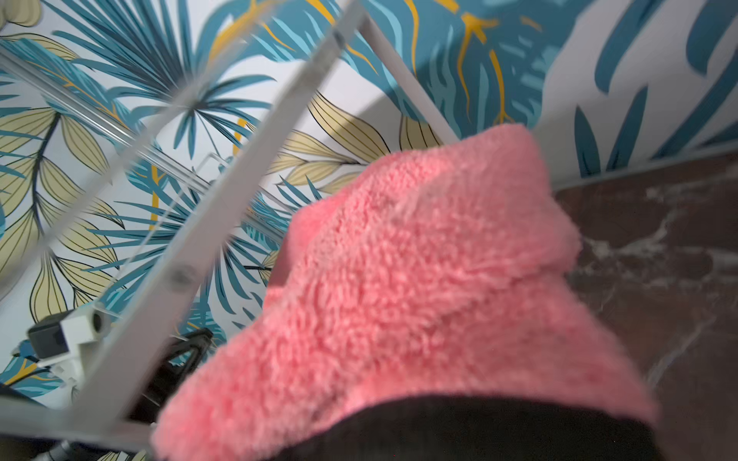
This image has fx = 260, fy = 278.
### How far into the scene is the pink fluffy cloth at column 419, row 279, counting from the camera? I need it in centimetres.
Maybe 5.3 cm.

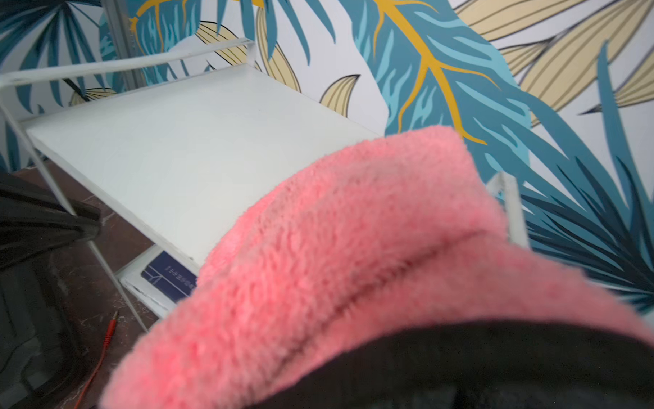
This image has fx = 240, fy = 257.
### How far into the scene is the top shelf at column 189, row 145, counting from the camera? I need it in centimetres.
Maybe 16.9 cm.

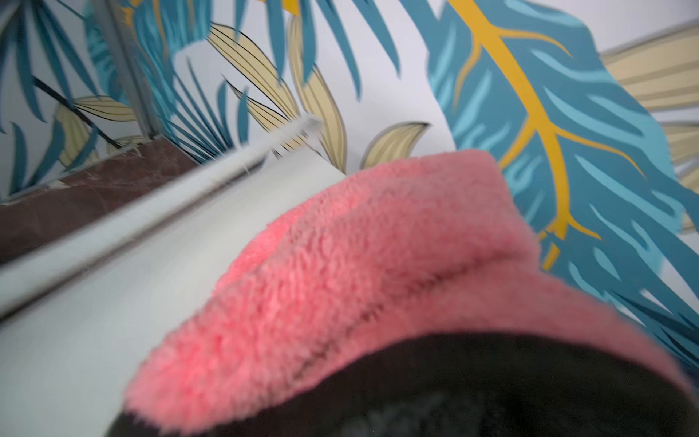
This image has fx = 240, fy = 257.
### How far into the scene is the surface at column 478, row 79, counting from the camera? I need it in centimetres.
Maybe 24.8 cm.

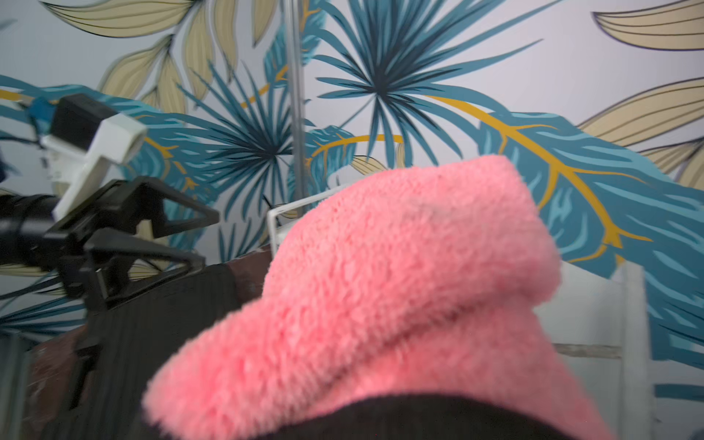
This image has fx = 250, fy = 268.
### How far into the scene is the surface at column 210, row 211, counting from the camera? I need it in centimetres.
Maybe 29.6 cm.

